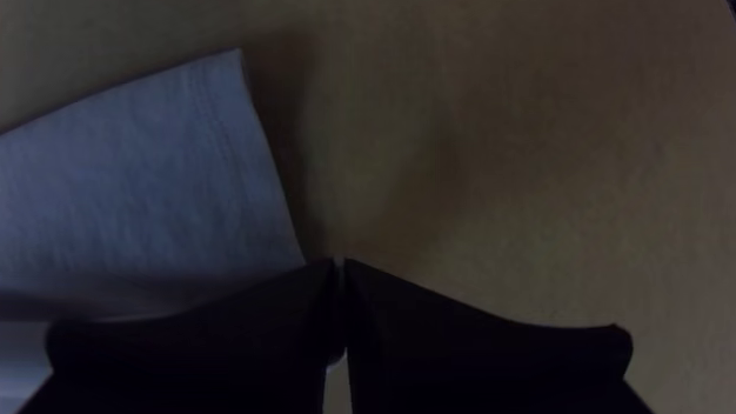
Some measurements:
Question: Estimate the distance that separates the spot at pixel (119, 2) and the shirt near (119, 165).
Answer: Roughly 7.2 cm.

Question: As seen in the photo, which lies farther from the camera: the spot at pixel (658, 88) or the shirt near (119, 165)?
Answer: The spot at pixel (658, 88).

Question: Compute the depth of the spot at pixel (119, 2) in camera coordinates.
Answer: Roughly 12.8 cm.

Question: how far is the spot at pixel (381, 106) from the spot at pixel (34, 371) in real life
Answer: Roughly 16.7 cm.

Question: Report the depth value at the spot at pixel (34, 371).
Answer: Roughly 10.5 cm.

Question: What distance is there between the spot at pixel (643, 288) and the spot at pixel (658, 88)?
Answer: Roughly 9.5 cm.

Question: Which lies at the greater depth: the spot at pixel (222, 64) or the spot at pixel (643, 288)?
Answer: The spot at pixel (643, 288).

